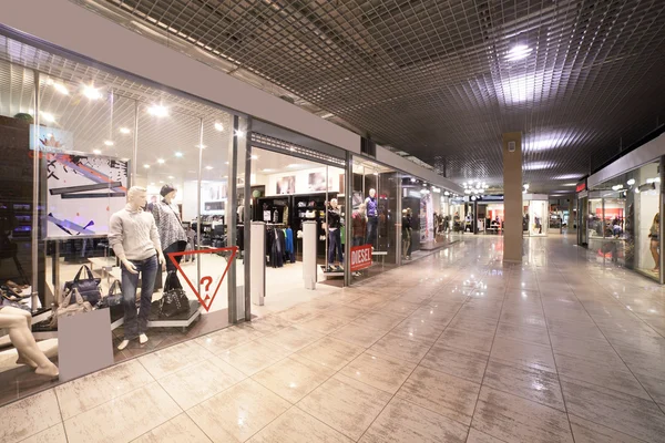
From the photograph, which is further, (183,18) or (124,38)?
(183,18)

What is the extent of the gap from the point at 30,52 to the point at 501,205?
30.9m

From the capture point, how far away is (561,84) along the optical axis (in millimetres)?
4656

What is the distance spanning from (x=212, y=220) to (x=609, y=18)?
7281mm

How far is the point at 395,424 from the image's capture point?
67.3 inches

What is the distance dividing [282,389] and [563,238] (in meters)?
23.5

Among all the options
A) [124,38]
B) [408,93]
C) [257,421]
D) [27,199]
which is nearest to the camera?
[257,421]

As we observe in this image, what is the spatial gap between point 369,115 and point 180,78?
13.9 feet

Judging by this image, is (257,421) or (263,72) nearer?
(257,421)

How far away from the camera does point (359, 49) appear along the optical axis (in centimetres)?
368

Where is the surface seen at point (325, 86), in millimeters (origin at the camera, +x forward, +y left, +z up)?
(4793, 127, 2383)

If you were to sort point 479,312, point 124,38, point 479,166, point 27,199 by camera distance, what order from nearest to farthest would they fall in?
point 124,38 < point 27,199 < point 479,312 < point 479,166

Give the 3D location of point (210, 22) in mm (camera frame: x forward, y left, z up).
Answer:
(3123, 1412, 2294)

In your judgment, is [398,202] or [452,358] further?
[398,202]

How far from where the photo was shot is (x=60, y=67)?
284 cm

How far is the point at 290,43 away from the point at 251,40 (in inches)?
20.0

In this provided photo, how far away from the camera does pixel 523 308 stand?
4.06 meters

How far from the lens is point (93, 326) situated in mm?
2324

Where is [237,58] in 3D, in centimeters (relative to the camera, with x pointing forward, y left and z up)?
(386, 135, 233)

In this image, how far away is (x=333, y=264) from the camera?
21.7 feet

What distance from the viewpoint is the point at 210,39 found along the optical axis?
3.44m

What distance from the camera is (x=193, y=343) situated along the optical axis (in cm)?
288

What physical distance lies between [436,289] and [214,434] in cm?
445
